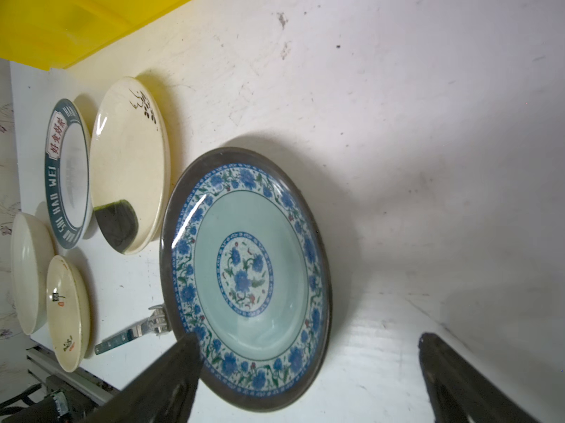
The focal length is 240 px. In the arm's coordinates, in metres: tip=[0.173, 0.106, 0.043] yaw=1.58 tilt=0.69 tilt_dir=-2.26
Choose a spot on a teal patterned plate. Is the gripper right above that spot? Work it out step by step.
Teal patterned plate: at (247, 270)
Spot straight below the gripper: (327, 322)
Offset right in the picture: about -0.068 m
Offset up in the picture: about 0.010 m
Picture right, in the arm's axes = (cos(yaw), sin(yaw)) = (cos(1.58), sin(1.58)) = (-0.009, 1.000)
Picture up, in the arm's axes = (-sin(yaw), cos(yaw)) = (-1.000, -0.009)
Move = offset right * picture right + offset up * picture up = -0.068 * (-0.009, 1.000) + 0.010 * (-1.000, -0.009) = (-0.009, -0.068) m
New position = tip + move = (0.173, 0.106) + (-0.009, -0.068) = (0.164, 0.038) m
Distance to move = sqrt((-0.009)^2 + (-0.068)^2) = 0.069 m
Lined up (within 0.02 m)? 0.069 >= 0.02, so no
